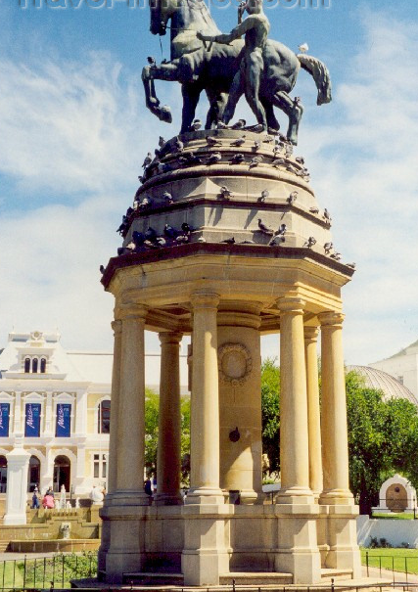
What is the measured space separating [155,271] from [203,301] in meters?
1.53

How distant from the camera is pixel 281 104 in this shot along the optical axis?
20858mm

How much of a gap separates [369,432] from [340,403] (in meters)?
33.3

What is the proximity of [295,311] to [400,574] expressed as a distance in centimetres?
1221

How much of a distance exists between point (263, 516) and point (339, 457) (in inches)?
112

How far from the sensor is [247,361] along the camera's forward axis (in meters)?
19.2

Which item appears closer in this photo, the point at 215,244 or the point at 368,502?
the point at 215,244

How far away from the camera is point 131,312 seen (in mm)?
18357

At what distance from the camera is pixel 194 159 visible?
19.2 meters

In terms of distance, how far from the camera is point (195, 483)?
1641 centimetres

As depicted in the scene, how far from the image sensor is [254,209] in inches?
717

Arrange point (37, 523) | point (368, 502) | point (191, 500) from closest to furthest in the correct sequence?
1. point (191, 500)
2. point (37, 523)
3. point (368, 502)

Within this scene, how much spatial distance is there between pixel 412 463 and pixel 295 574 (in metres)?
38.8

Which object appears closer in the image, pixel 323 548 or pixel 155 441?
pixel 323 548

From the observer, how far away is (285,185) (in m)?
19.0

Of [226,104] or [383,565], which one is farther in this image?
[383,565]

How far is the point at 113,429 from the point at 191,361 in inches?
95.3

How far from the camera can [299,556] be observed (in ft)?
52.8

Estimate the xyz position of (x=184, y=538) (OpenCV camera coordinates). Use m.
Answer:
(-0.49, 4.93, 16.50)

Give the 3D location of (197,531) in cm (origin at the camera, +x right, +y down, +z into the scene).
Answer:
(-23, 463, 1594)

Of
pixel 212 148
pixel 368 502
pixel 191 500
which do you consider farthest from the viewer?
pixel 368 502

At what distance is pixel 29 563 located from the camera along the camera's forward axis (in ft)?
97.6

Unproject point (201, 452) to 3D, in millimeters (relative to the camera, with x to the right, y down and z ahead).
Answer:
(-158, 3193, 16541)
